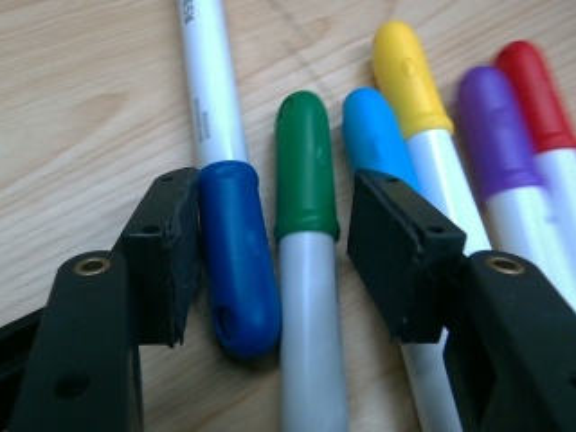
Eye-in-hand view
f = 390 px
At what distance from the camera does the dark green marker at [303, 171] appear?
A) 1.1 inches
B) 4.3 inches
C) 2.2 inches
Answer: B) 4.3 inches
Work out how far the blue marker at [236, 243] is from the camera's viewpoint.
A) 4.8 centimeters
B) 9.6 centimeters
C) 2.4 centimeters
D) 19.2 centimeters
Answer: B) 9.6 centimeters
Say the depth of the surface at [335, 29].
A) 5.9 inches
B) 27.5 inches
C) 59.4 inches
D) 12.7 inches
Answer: A) 5.9 inches
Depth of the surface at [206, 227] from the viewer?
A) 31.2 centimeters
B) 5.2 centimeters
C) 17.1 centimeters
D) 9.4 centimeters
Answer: D) 9.4 centimeters
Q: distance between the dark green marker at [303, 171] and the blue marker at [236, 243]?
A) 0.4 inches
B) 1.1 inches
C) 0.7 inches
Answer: B) 1.1 inches
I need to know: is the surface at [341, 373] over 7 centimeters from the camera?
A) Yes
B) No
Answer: A) Yes
